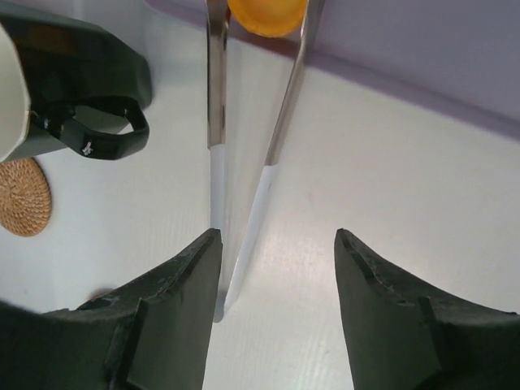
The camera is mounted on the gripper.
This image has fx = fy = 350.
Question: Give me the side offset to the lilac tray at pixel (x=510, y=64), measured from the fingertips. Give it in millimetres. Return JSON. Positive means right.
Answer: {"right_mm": 125}

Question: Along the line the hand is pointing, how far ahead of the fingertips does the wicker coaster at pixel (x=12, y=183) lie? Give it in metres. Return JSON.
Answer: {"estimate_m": 0.146}

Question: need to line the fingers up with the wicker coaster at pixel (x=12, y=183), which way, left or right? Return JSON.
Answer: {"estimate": "left"}

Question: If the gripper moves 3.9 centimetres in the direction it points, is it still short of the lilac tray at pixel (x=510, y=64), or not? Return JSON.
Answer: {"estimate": true}

